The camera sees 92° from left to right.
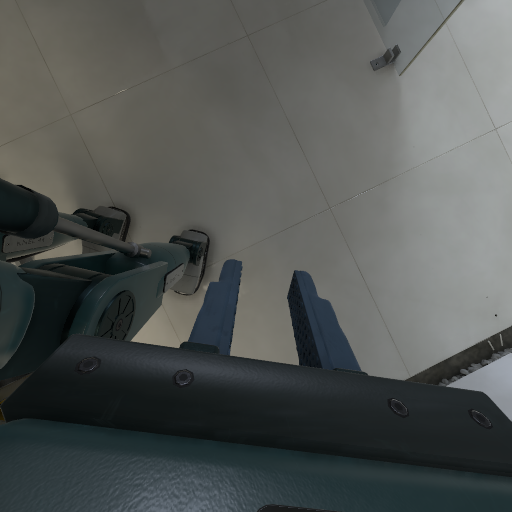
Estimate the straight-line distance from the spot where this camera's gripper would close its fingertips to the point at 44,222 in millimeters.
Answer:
171

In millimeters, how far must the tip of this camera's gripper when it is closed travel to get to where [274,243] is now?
618

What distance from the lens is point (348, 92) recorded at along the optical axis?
777 mm

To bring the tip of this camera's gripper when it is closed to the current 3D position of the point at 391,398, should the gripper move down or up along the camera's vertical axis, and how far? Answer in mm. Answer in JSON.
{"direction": "down", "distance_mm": 20}

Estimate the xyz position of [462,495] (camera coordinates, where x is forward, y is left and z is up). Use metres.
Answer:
(0.043, -0.036, -0.042)

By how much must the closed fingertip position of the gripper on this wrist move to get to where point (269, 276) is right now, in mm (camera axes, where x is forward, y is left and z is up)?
(612, -36, -50)

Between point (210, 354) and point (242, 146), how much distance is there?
79.3 centimetres

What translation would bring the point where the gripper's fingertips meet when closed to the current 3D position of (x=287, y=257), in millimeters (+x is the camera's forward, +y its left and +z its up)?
(614, -93, 10)

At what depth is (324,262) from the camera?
0.769 m

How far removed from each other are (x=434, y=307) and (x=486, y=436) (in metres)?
0.898

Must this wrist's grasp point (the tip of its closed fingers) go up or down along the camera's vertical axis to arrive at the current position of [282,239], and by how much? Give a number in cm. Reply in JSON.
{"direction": "up", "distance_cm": 6.6}

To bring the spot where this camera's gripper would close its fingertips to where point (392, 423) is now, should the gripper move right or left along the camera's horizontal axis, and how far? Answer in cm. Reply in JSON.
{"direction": "right", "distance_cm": 2.4}

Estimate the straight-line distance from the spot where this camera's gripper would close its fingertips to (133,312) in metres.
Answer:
0.219

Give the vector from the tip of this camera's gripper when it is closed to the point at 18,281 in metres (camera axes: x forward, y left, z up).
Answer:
(0.009, 0.162, -0.002)

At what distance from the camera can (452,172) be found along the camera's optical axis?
78.5 centimetres

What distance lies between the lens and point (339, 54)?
0.777m

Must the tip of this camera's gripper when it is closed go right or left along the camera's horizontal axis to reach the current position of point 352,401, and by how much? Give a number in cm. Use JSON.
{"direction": "right", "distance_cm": 1.7}

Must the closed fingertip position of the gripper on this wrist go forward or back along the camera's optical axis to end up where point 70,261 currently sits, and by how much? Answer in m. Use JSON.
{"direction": "forward", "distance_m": 0.136}

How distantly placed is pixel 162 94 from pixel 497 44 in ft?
3.570

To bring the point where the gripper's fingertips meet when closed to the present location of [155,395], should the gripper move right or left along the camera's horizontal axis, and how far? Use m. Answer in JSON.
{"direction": "left", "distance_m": 0.026}
